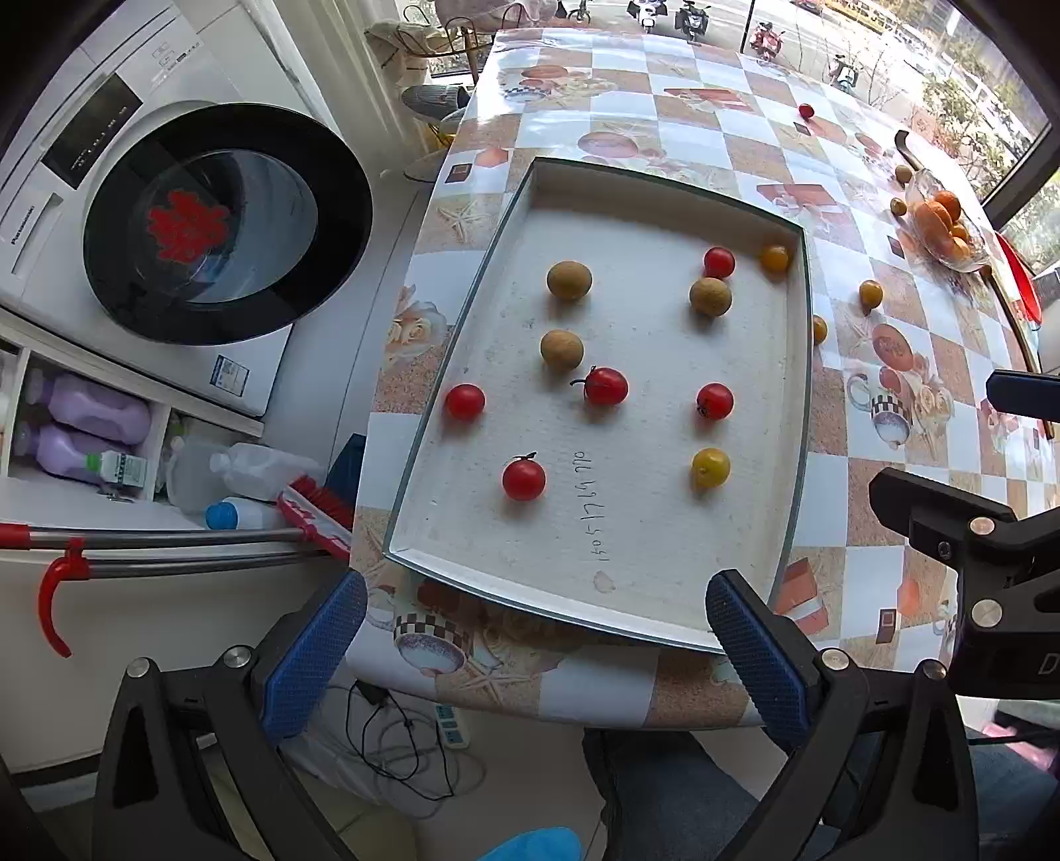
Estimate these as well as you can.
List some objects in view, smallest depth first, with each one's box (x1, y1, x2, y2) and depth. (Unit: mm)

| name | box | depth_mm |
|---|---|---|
| red cherry tomato | [696, 383, 734, 421] | 213 |
| red cherry tomato | [502, 452, 546, 501] | 215 |
| red cherry tomato | [570, 366, 628, 406] | 220 |
| brown round fruit | [540, 330, 584, 371] | 223 |
| brown round fruit | [689, 278, 732, 317] | 223 |
| red cherry tomato | [445, 383, 486, 421] | 230 |
| brown round fruit | [547, 260, 592, 301] | 232 |
| white shallow tray | [385, 158, 811, 651] | 234 |
| red cherry tomato | [704, 246, 735, 278] | 234 |
| white plastic bottle | [205, 497, 288, 530] | 595 |
| white plastic bottle | [209, 443, 325, 502] | 639 |

